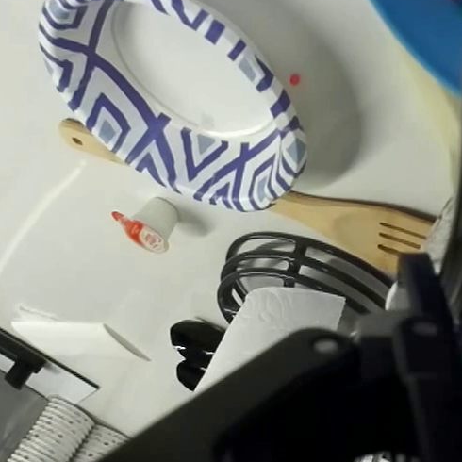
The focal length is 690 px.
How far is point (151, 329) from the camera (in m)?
0.75
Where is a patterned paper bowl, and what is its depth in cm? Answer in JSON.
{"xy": [222, 165], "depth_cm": 40.8}
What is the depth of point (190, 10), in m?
0.29
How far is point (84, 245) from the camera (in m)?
0.64
